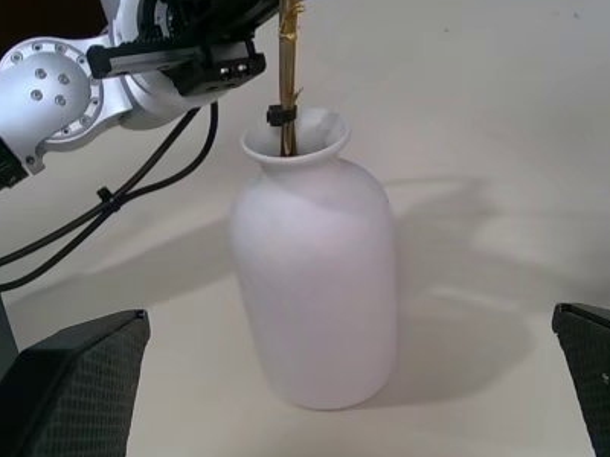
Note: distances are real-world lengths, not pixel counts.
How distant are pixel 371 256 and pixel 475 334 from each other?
0.360ft

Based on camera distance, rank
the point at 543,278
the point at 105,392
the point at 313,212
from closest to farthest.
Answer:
the point at 105,392
the point at 313,212
the point at 543,278

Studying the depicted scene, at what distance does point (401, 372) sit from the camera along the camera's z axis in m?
0.324

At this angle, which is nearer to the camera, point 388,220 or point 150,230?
point 388,220

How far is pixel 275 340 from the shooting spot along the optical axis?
0.949 ft

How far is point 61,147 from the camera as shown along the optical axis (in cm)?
34.0

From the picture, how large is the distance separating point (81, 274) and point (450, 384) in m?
0.262

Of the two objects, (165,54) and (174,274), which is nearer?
(165,54)

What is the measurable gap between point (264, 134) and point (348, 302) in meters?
0.083

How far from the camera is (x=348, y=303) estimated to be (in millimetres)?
271

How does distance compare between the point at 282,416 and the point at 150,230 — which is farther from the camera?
the point at 150,230

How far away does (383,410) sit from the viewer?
0.306m

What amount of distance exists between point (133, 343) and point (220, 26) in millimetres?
203

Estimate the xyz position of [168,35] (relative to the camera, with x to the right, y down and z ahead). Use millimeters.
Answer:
(-62, -87, 280)

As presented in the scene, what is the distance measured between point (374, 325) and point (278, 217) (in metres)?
0.074

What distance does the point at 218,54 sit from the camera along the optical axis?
0.910ft

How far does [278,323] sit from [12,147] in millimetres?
172

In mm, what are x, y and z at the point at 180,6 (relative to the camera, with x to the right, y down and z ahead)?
(-54, -97, 270)

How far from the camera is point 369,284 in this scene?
271 mm

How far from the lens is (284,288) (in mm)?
267

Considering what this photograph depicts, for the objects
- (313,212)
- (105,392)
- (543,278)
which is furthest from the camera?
(543,278)

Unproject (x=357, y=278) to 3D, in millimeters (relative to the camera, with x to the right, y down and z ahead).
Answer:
(23, 22, 265)

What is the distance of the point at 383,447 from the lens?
0.288 meters
